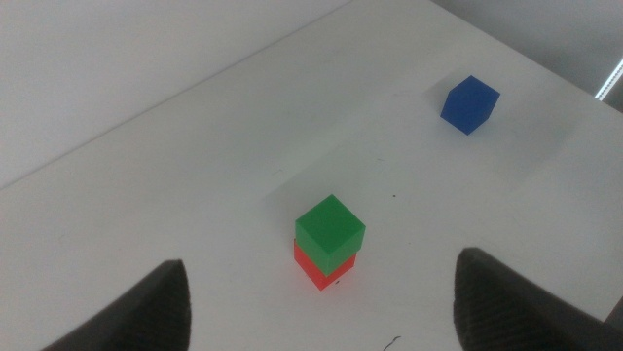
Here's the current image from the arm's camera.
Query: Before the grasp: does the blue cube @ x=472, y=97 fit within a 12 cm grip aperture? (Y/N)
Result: Y
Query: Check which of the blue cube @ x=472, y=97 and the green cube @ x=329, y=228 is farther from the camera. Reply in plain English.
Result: Looks like the blue cube.
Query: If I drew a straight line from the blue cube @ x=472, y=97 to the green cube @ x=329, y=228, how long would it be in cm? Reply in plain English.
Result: Approximately 32.6 cm.
